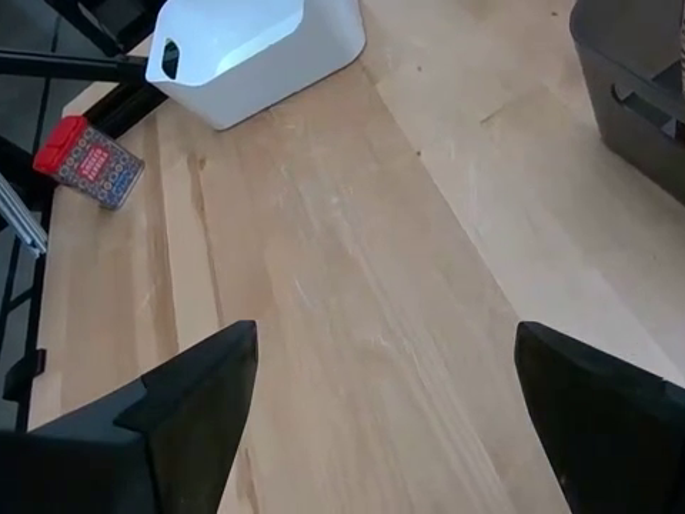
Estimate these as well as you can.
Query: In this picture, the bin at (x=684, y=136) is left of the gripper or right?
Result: right
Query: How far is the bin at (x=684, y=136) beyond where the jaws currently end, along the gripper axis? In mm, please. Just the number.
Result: 105
